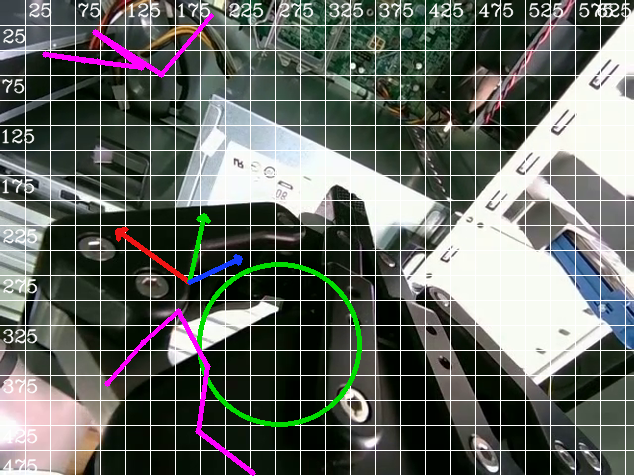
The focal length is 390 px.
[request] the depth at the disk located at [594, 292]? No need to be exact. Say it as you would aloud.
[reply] Thirty centimetres.
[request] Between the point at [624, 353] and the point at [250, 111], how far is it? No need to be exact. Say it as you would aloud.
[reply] Two hundred four centimetres.
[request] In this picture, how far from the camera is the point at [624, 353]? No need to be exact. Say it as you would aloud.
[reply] One hundred sixty-three centimetres.
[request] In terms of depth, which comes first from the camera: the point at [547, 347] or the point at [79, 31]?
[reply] The point at [79, 31].
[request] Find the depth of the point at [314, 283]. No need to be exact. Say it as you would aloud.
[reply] Eleven centimetres.
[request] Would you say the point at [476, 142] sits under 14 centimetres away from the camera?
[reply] No.
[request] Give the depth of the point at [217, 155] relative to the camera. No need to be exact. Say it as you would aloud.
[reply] Twenty centimetres.
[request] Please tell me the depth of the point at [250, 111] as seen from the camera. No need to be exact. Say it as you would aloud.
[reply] Nineteen centimetres.
